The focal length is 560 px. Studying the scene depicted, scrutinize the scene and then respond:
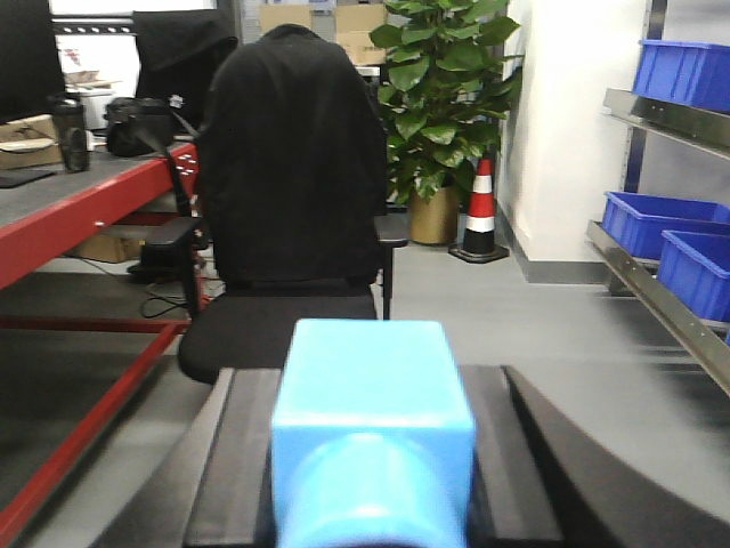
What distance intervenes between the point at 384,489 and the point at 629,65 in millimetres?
2472

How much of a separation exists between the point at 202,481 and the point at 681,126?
1887mm

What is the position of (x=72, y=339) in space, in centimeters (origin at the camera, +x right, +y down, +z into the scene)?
(-113.7, 32.7, 222.6)

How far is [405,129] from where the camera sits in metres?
2.667

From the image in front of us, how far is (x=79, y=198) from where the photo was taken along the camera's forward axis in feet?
4.355

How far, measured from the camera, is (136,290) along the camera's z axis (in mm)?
2595

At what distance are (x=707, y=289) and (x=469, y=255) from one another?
1.377 metres

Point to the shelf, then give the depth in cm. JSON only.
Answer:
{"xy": [656, 299], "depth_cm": 176.3}

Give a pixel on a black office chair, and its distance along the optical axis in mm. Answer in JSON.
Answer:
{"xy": [290, 171], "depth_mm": 1629}

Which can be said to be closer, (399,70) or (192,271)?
(192,271)

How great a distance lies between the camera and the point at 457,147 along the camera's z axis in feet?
8.780

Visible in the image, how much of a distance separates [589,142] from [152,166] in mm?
1690

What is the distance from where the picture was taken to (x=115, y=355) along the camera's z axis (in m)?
2.100

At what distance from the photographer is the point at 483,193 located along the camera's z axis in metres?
2.776

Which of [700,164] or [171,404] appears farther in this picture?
[700,164]

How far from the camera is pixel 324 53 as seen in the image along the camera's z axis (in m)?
1.595

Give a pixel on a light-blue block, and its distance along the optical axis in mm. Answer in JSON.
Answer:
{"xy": [372, 376], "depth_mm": 90}

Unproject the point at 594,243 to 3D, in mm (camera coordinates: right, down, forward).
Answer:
(926, -49, 2291)

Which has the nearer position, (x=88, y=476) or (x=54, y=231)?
(x=54, y=231)

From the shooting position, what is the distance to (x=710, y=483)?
1483mm
